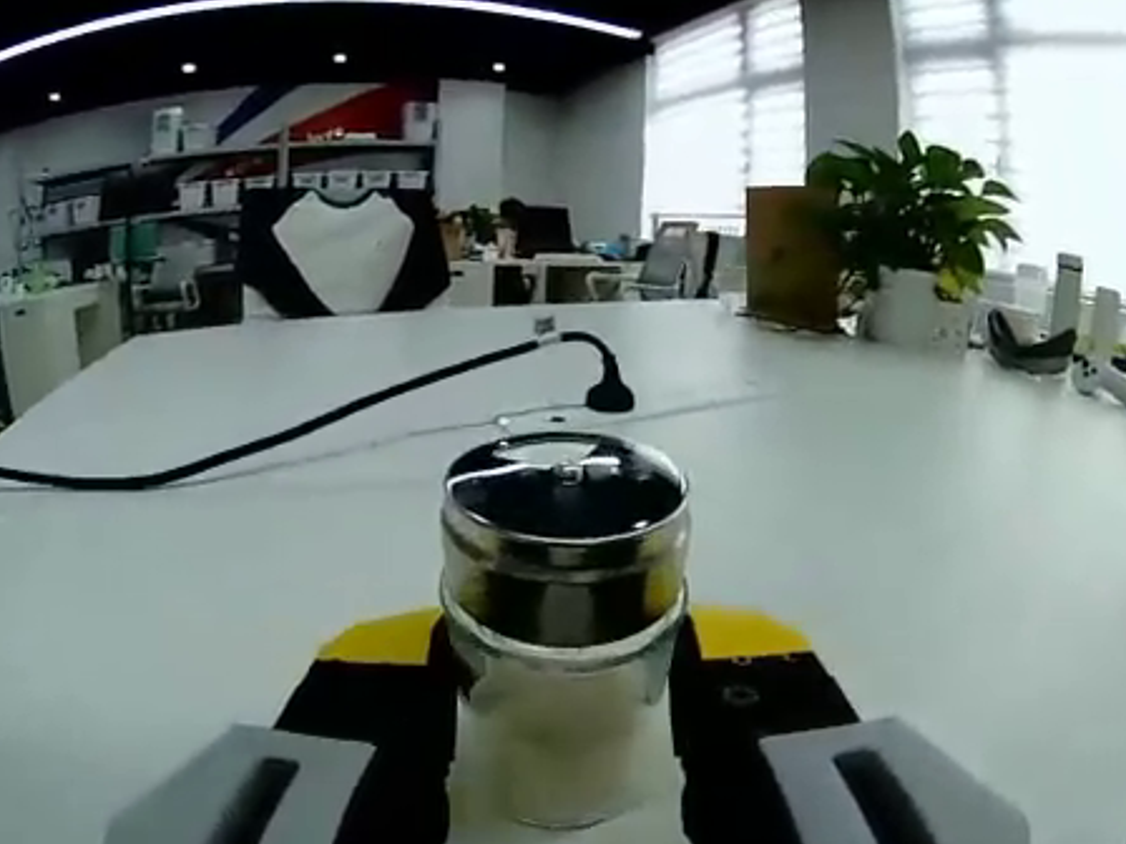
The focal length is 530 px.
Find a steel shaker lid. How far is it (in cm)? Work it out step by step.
Pixel: (554, 486)
Opposite edges: (446, 487), (684, 487)
Span in pixels = 684 - 446 = 238 px
Physical span ≈ 4.3 cm
Distance = focal length · physical span / span in pixels = 530 · 4.3 / 238 = 9.6 cm
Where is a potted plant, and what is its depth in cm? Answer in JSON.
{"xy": [916, 214], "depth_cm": 67.6}
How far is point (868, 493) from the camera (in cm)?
26.7
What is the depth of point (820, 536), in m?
0.226
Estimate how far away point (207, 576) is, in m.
0.170
